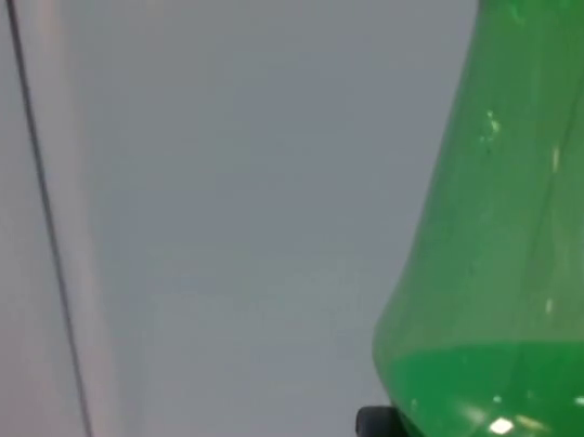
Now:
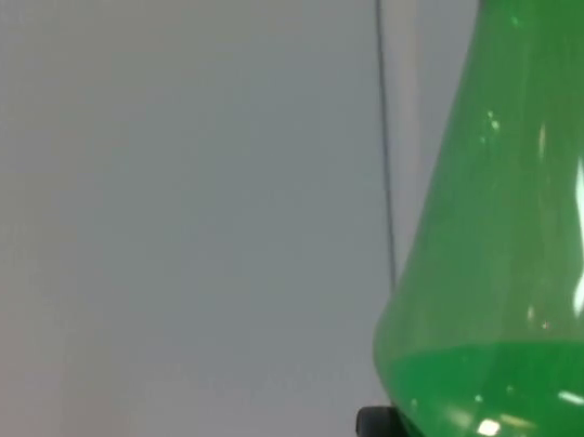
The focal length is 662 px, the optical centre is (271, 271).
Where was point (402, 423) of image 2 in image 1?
on the gripper
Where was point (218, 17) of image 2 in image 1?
out of view
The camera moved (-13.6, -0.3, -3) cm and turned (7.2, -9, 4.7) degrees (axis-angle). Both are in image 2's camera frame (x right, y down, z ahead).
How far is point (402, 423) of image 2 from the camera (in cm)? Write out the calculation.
In image 1: it moves with the camera, so can't triangulate
Estimated depth ≈ 10.8 cm
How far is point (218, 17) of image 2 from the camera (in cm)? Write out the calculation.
In image 1: out of view, so can't triangulate
Estimated depth ≈ 28.7 cm
